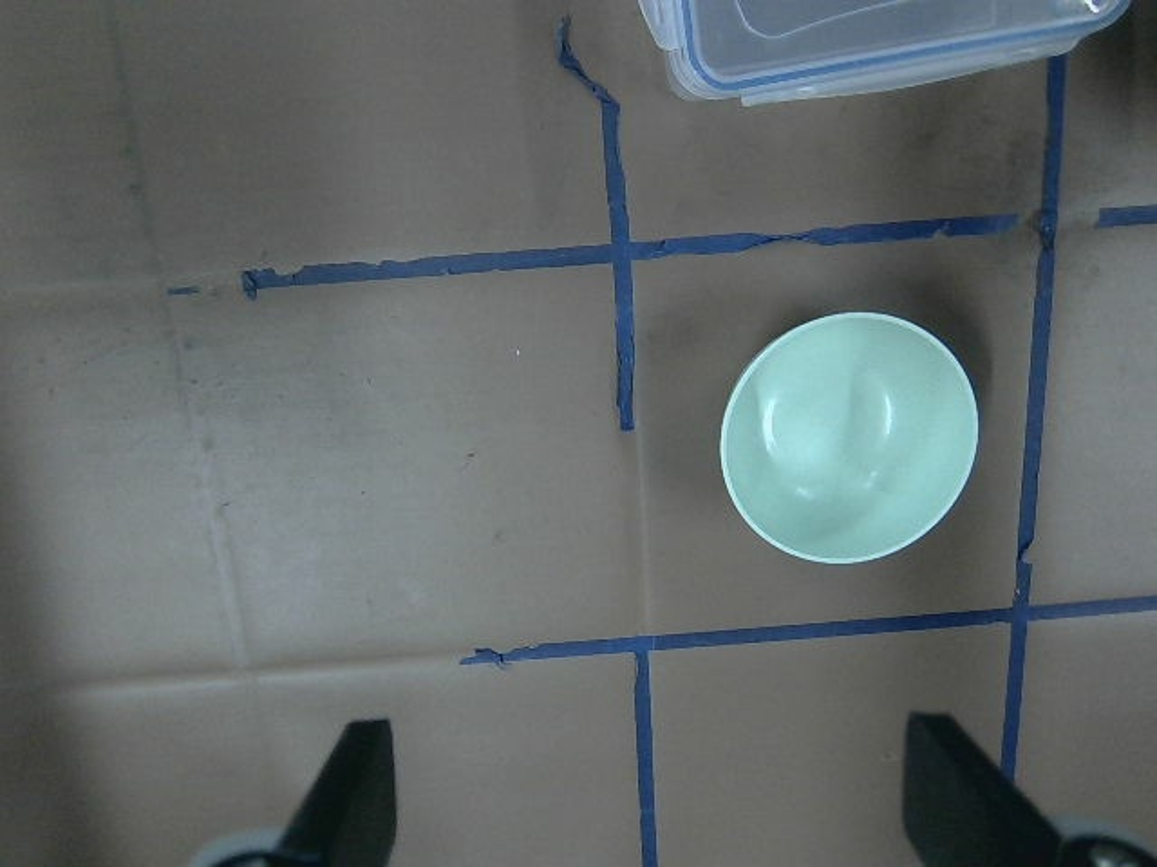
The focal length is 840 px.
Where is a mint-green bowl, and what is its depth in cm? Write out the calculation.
Pixel: (850, 419)
Opposite edges: (722, 438), (977, 438)
Size in pixels = 977 - 722 = 255 px
True size ~ 13.3 cm
Depth = focal length * true size / size in pixels = 840 * 13.3 / 255 = 43.8 cm
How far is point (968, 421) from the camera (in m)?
0.439
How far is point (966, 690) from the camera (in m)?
0.537
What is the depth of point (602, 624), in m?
0.517
